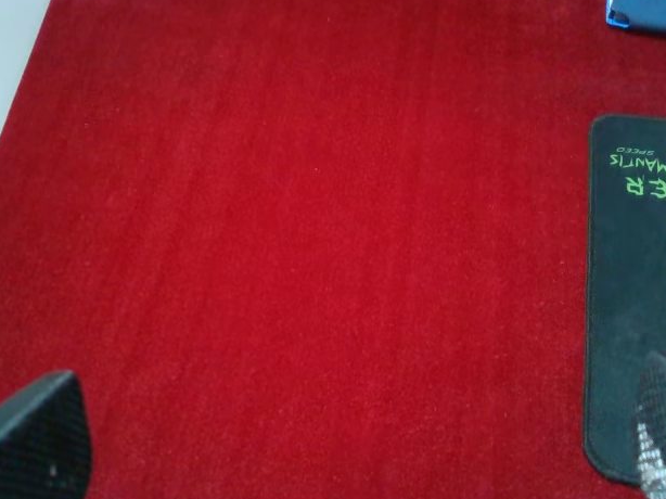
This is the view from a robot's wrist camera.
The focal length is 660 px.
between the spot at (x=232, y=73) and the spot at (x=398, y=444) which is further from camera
the spot at (x=232, y=73)
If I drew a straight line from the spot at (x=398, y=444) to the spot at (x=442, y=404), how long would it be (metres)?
0.032 m
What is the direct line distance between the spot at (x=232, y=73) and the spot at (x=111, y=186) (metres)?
0.124 m
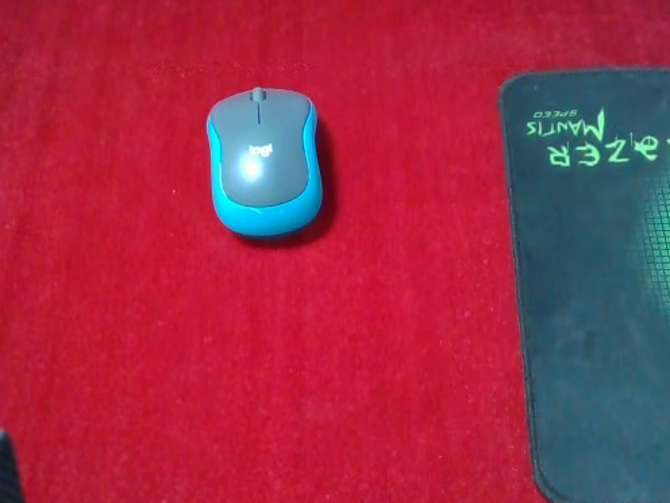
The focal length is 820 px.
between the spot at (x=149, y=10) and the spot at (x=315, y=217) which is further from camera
the spot at (x=149, y=10)
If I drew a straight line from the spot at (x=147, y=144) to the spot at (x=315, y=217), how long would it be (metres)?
0.110 m
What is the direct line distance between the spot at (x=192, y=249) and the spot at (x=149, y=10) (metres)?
0.180 m
